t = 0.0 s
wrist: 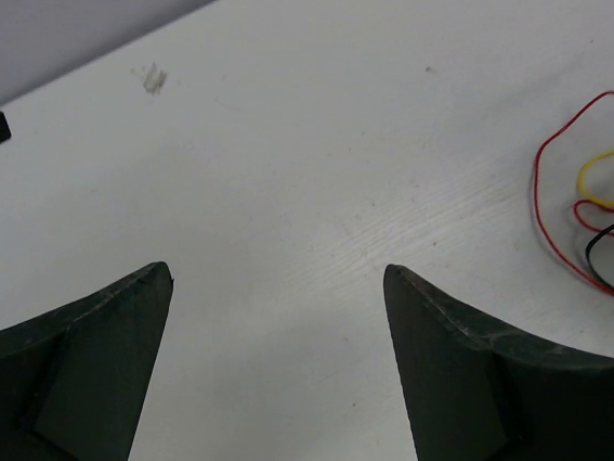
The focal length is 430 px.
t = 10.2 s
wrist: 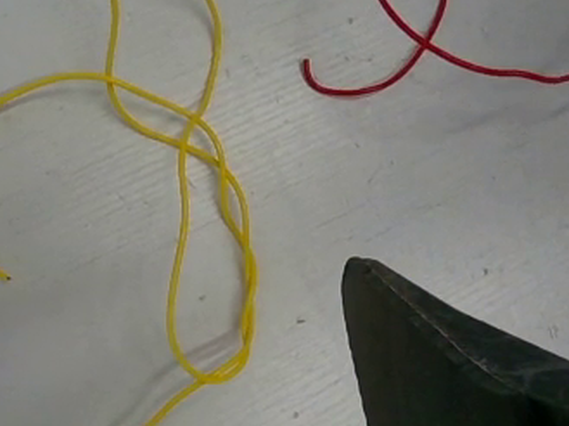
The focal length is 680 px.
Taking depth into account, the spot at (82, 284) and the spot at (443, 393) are 23.1 cm apart.
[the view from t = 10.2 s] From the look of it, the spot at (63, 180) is 29.9 cm from the camera.
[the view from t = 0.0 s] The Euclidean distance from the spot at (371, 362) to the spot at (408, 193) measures 14.9 cm.
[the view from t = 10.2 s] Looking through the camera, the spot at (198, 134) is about 31.6 cm away.
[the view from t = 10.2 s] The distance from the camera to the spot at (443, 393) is 9.8 cm.
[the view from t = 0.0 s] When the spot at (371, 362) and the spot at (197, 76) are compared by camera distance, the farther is the spot at (197, 76).
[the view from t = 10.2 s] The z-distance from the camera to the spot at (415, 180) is 34.1 cm.
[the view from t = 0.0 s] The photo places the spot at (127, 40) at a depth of 43.4 cm.
